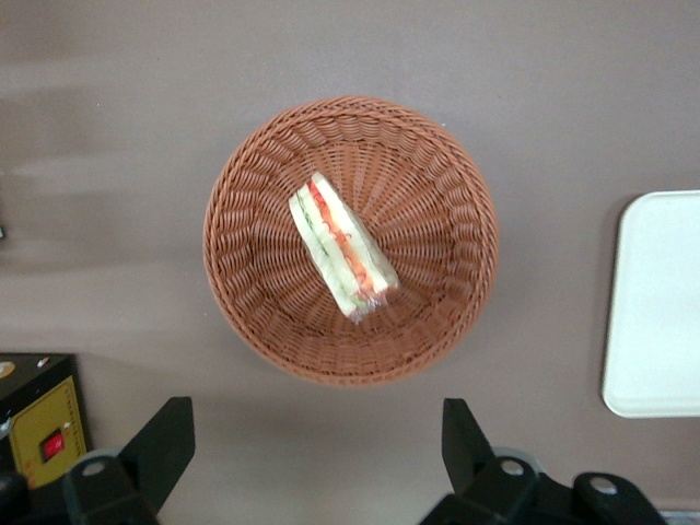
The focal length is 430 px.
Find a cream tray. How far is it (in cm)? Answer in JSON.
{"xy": [656, 307], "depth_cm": 47.8}
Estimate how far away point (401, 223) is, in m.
0.451
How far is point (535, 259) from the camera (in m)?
0.473
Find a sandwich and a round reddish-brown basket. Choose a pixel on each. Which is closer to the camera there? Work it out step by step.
Sandwich: at (341, 249), depth ≈ 37.7 cm
Round reddish-brown basket: at (438, 164), depth ≈ 41.6 cm
Comparison: 37.7 < 41.6
Closer: sandwich
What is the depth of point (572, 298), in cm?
48.2
